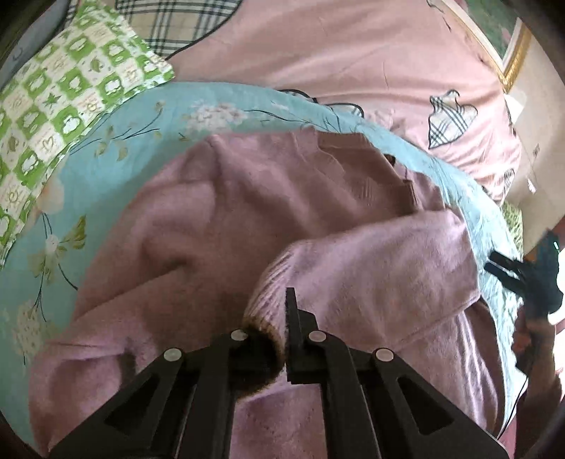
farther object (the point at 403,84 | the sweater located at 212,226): The point at 403,84
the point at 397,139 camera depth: 34.7cm
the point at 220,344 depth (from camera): 7.5cm
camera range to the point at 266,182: 18.6cm
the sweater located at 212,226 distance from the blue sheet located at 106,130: 19.0cm
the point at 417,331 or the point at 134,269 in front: The point at 134,269
